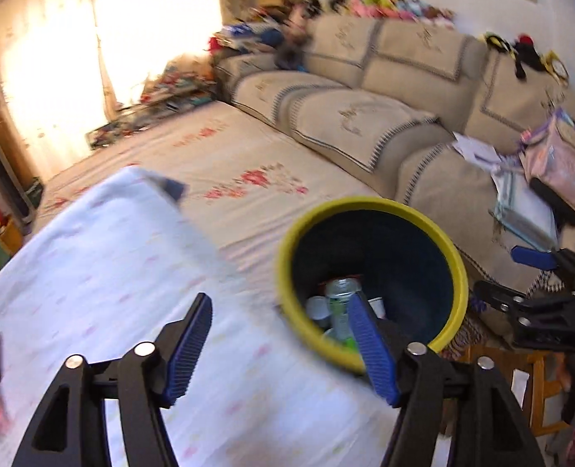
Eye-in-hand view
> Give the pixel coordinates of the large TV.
I can't spot any large TV.
> ok so the spot at column 137, row 377 and the spot at column 300, row 139, which one is further away from the camera in this shot
the spot at column 300, row 139
> At which pixel can you see a cloth-covered table, and how far away, in m?
column 112, row 273, 0.22m
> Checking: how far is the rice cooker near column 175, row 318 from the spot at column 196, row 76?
This image doesn't seem to have a rice cooker in it.
